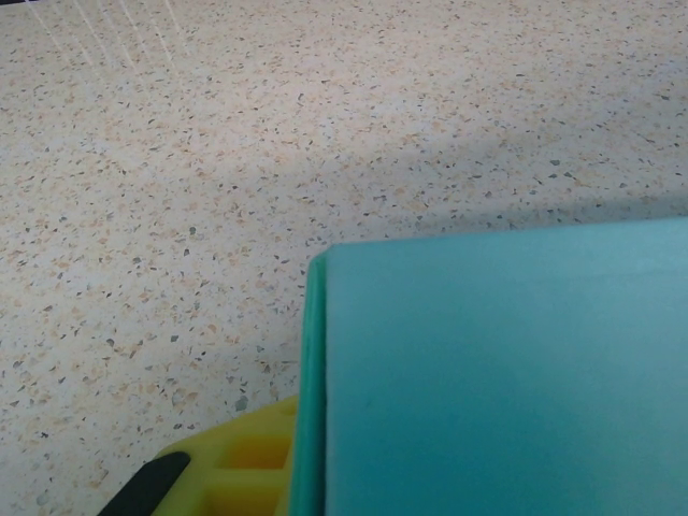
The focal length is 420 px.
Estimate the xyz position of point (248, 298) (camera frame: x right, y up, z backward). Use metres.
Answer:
(-0.038, -0.016, -0.167)

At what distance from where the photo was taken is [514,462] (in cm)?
4.6

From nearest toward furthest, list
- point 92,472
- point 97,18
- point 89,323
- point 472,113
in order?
point 92,472, point 89,323, point 472,113, point 97,18

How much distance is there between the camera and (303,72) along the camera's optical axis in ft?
0.823

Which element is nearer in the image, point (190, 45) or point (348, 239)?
point (348, 239)

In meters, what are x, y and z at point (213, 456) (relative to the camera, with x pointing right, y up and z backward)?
(-0.020, -0.030, -0.062)

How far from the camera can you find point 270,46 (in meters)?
0.270

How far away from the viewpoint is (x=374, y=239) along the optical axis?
0.178 metres

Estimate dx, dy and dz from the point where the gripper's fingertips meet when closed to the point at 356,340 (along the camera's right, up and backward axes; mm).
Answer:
(0, 24, 41)

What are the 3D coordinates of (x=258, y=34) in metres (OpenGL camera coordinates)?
(-0.058, 0.150, -0.280)

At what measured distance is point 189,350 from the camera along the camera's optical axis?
0.156m

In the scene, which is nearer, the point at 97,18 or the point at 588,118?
the point at 588,118

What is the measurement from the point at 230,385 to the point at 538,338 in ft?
0.401

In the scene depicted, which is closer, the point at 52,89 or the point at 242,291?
the point at 242,291

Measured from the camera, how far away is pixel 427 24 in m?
0.270

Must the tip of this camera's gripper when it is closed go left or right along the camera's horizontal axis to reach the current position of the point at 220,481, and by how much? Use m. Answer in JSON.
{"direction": "left", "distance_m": 0.018}

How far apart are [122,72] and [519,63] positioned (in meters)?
0.247

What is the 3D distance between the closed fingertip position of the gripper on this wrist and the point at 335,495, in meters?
0.047

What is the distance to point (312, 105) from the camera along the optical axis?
9.14 inches

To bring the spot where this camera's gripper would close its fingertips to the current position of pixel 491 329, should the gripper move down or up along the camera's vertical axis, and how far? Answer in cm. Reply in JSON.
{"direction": "up", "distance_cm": 2.6}

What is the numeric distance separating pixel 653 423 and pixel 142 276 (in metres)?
0.178

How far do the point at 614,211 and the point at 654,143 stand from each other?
5.0cm

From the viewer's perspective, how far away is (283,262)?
175 mm

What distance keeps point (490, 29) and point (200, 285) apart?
0.767ft

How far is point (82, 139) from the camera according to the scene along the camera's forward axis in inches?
9.20

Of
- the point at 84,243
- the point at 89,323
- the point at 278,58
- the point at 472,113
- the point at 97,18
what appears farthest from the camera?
the point at 97,18

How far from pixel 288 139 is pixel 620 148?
0.161 meters
